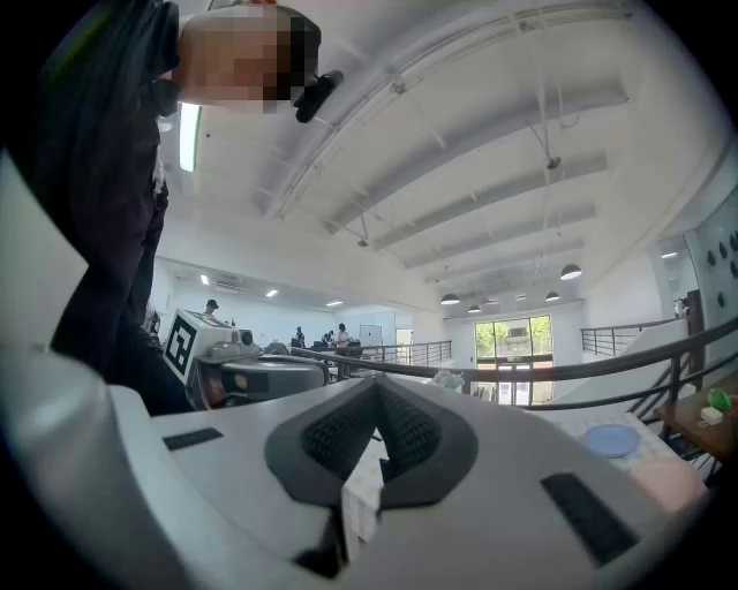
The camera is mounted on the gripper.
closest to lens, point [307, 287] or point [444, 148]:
point [444, 148]
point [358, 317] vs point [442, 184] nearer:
point [442, 184]
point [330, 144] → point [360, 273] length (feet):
10.3
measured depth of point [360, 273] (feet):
14.9
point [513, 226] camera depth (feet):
11.5
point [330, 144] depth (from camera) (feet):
5.4
